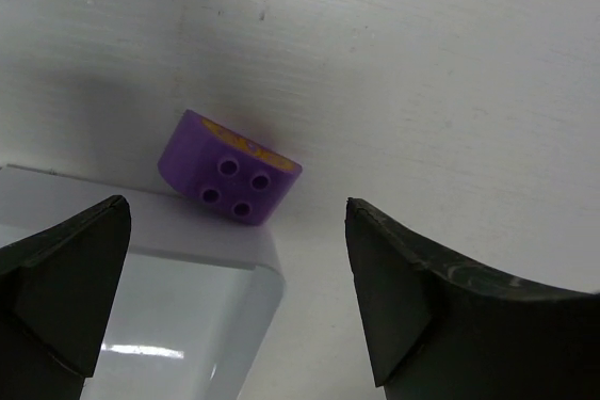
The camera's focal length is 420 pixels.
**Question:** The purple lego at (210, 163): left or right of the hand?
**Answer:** That's left.

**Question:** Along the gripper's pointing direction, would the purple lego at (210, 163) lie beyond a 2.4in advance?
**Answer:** no

